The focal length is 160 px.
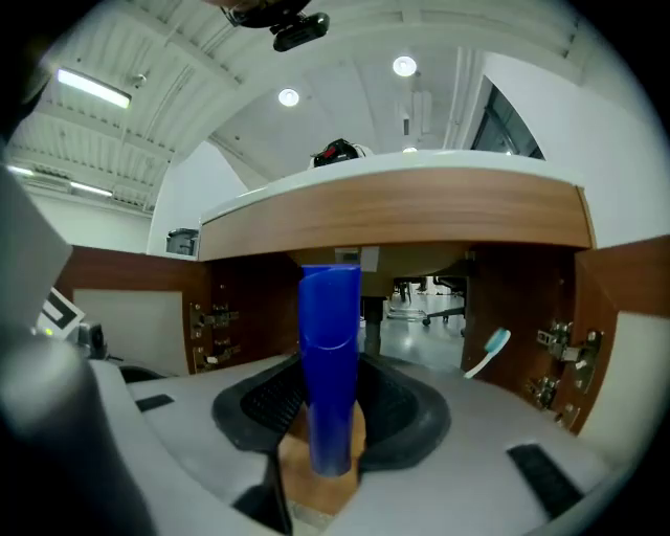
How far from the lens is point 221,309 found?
259 mm

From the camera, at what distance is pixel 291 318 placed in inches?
19.51

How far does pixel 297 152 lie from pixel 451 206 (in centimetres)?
692.2

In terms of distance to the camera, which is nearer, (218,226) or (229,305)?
(218,226)

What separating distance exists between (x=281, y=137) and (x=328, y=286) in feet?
21.964

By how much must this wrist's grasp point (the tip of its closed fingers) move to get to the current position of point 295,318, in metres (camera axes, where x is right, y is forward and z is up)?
(-0.125, 0.410, -0.097)

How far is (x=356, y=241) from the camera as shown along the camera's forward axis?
0.454ft

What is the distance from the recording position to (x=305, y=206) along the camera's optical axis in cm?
15.9

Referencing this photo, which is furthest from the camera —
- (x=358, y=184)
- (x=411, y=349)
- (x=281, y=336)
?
(x=411, y=349)

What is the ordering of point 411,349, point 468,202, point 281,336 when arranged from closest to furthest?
point 468,202 → point 281,336 → point 411,349

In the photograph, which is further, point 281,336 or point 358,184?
point 281,336

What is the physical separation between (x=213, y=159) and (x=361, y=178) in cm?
432.6

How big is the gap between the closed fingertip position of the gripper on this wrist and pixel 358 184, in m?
0.147

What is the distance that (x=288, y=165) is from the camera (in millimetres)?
5708

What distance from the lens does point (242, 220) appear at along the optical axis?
0.631 feet

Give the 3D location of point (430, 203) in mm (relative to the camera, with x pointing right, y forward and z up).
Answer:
(82, 116, 61)

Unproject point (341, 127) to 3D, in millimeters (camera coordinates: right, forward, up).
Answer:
(229, 4026, 4785)

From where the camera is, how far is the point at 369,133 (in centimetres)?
420.3

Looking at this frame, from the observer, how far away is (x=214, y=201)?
2727mm

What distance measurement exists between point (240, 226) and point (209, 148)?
429.5cm

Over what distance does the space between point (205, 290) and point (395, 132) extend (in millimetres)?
6415

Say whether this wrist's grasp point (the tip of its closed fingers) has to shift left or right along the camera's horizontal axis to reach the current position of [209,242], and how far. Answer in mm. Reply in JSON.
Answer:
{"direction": "left", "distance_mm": 199}

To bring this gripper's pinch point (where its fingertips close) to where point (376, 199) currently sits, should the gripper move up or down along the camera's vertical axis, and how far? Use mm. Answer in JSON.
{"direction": "up", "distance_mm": 122}

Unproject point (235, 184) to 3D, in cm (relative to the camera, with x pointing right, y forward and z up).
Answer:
(-249.8, 326.2, 225.1)

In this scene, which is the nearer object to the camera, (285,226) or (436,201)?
(436,201)

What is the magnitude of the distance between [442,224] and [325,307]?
0.380 feet

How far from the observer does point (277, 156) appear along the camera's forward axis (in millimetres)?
5182
